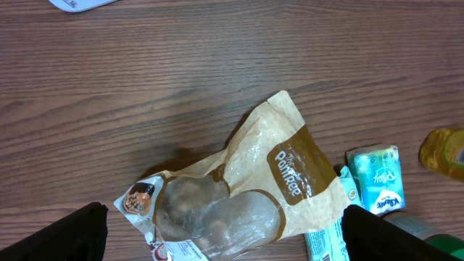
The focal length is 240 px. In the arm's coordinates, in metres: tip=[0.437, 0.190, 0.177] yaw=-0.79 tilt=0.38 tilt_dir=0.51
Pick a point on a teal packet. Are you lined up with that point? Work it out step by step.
Teal packet: at (326, 245)
Going straight down, the gripper lands at: (214, 149)
Gap right in the image ≈ 0.128 m
Gap up in the image ≈ -0.110 m
Image right, in the arm's axes = (cos(yaw), sin(yaw)) = (cos(-0.79), sin(-0.79)) = (0.704, -0.710)
Image up, in the arm's axes = (-sin(yaw), cos(yaw)) = (0.710, 0.704)
Move = gap right · image right + gap up · image up = 0.128 · (0.704, -0.710) + (-0.110) · (0.710, 0.704) = (0.012, -0.168) m
Target = tip + move = (0.437, 0.190) + (0.012, -0.168) = (0.449, 0.022) m
Length of the move = √(0.012² + (-0.168)²) = 0.168 m
Lined up (within 0.02 m)? 0.168 ≥ 0.02, so no
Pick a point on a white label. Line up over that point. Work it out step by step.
White label: at (184, 249)
Going straight down, the gripper lands at: (214, 149)
Gap right in the image ≈ -0.031 m
Gap up in the image ≈ -0.095 m
Image right, in the arm's axes = (cos(yaw), sin(yaw)) = (cos(-0.79), sin(-0.79)) = (0.704, -0.710)
Image up, in the arm's axes = (-sin(yaw), cos(yaw)) = (0.710, 0.704)
Move = gap right · image right + gap up · image up = -0.031 · (0.704, -0.710) + (-0.095) · (0.710, 0.704) = (-0.089, -0.045) m
Target = tip + move = (0.437, 0.190) + (-0.089, -0.045) = (0.348, 0.145) m
Length of the move = √((-0.089)² + (-0.045)²) = 0.100 m
Already lined up (within 0.02 m)? 0.100 ≥ 0.02, so no
